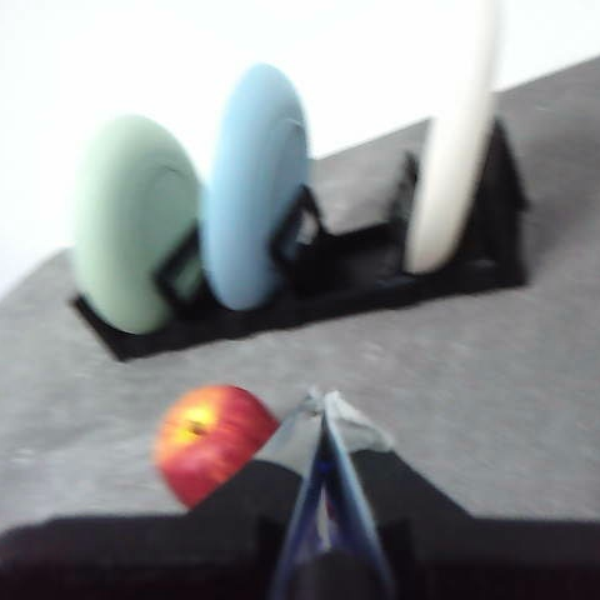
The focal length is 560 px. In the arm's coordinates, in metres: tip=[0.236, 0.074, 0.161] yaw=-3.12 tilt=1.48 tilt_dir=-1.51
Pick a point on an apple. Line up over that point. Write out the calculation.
Apple: at (216, 425)
Where the gripper would land: below the image
Gap right in the image ≈ -0.097 m
Gap up in the image ≈ 0.133 m
Image right, in the arm's axes = (cos(yaw), sin(yaw)) = (cos(-3.12), sin(-3.12)) = (-1.000, -0.022)
Image up, in the arm's axes = (-sin(yaw), cos(yaw)) = (0.022, -1.000)
Move = gap right × image right + gap up × image up = -0.097 × (-1.000, -0.022) + 0.133 × (0.022, -1.000) = (0.100, -0.131) m
Goal = tip + move = (0.236, 0.074) + (0.100, -0.131) = (0.336, -0.057) m
Length of the move = √(0.100² + (-0.131)²) = 0.165 m
Lined up already (within 0.02 m)? 0.165 ≥ 0.02, so no
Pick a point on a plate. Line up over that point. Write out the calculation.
Plate: at (135, 200)
Where the gripper would land: below the image
Gap right in the image ≈ -0.167 m
Gap up in the image ≈ 0.351 m
Image right, in the arm's axes = (cos(yaw), sin(yaw)) = (cos(-3.12), sin(-3.12)) = (-1.000, -0.022)
Image up, in the arm's axes = (-sin(yaw), cos(yaw)) = (0.022, -1.000)
Move = gap right × image right + gap up × image up = -0.167 × (-1.000, -0.022) + 0.351 × (0.022, -1.000) = (0.175, -0.347) m
Goal = tip + move = (0.236, 0.074) + (0.175, -0.347) = (0.411, -0.273) m
Length of the move = √(0.175² + (-0.347)²) = 0.389 m
Lined up already (within 0.02 m)? 0.389 ≥ 0.02, so no
